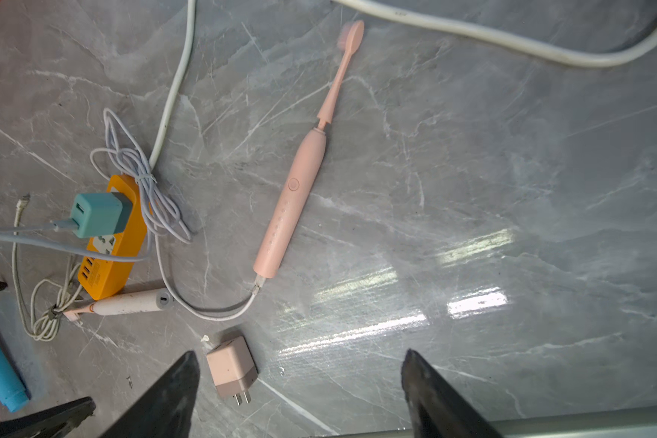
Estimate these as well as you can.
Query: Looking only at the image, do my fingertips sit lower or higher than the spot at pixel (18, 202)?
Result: Lower
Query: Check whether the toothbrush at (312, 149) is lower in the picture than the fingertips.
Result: Nope
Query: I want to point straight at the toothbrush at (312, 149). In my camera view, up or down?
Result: Up
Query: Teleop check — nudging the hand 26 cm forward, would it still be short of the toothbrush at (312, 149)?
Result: Nope
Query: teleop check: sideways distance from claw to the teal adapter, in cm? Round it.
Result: Left 21 cm
